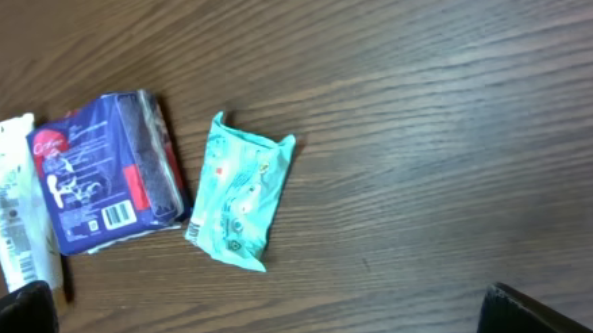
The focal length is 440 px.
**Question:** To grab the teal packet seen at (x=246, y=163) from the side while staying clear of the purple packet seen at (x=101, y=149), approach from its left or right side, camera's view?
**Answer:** right

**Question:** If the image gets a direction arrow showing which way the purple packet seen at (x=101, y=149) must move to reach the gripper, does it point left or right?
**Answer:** right

